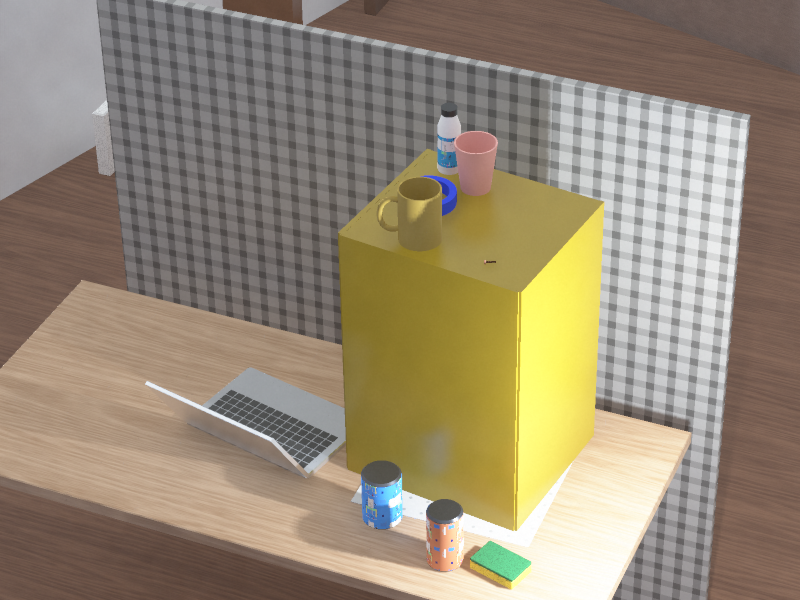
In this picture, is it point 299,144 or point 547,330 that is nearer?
point 547,330

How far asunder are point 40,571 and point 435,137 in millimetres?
1444

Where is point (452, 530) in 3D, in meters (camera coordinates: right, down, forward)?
(0.093, 0.407, 3.989)

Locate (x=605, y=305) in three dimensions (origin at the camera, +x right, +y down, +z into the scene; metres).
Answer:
(0.410, 0.011, 4.510)

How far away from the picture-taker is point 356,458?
424.8 centimetres

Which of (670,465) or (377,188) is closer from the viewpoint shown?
(670,465)

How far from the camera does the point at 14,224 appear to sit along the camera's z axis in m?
6.240

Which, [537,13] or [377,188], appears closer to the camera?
[377,188]

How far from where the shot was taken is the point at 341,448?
14.189 feet

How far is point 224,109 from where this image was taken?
15.174 ft

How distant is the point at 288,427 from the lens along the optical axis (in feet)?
14.319

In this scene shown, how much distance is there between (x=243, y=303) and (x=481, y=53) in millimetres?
2267

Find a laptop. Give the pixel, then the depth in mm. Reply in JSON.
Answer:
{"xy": [270, 413], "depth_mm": 4400}

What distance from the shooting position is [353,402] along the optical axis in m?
4.170

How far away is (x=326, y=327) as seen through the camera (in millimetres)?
4850

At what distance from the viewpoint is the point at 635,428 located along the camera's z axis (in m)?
4.366

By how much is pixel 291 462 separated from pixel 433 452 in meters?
0.269

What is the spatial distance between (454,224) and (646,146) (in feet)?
1.600

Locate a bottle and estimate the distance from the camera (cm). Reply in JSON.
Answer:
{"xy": [448, 138], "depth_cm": 406.4}
